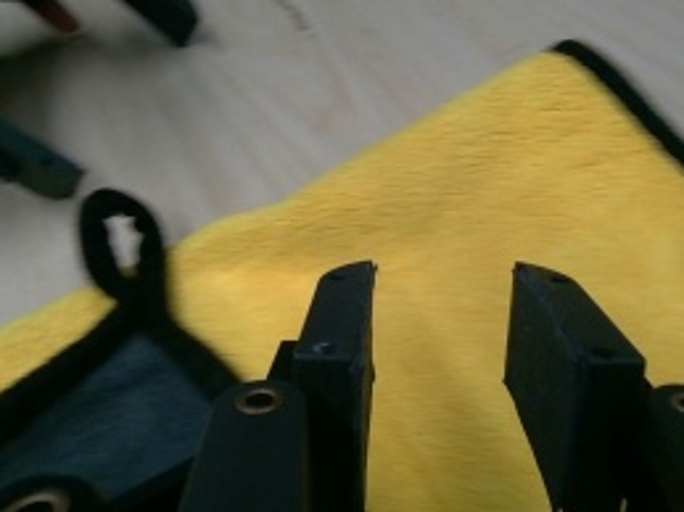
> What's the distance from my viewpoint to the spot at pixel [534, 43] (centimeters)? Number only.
24.2
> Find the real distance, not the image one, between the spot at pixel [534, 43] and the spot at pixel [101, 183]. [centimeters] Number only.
18.7
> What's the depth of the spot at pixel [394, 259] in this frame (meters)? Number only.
0.175
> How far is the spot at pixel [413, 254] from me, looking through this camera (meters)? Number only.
0.174
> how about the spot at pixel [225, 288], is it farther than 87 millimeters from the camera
yes
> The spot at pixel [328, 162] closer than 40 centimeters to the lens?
yes
